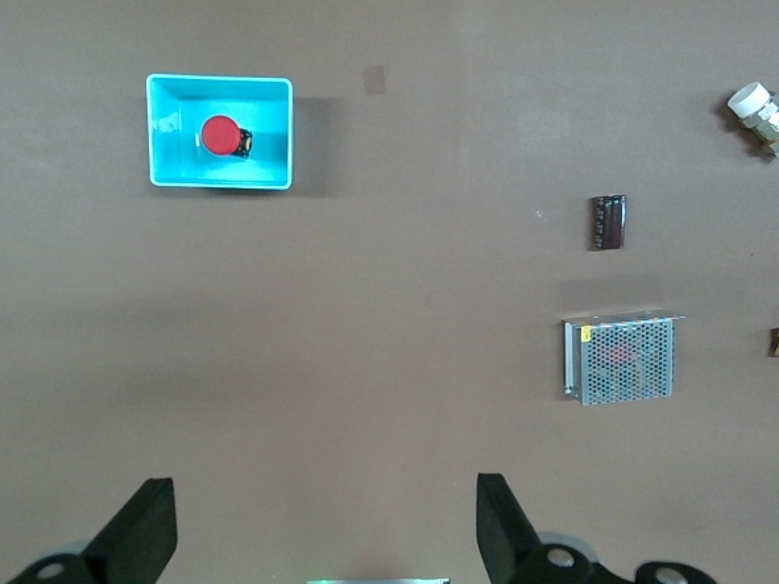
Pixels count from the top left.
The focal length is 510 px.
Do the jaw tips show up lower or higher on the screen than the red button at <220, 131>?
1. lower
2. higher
1. lower

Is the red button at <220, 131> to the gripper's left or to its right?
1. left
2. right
1. left

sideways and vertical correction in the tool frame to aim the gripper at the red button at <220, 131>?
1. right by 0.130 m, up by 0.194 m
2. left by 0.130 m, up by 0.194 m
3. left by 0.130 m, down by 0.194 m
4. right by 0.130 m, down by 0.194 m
2. left by 0.130 m, up by 0.194 m

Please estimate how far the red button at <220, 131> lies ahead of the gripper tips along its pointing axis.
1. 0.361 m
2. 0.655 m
1. 0.361 m

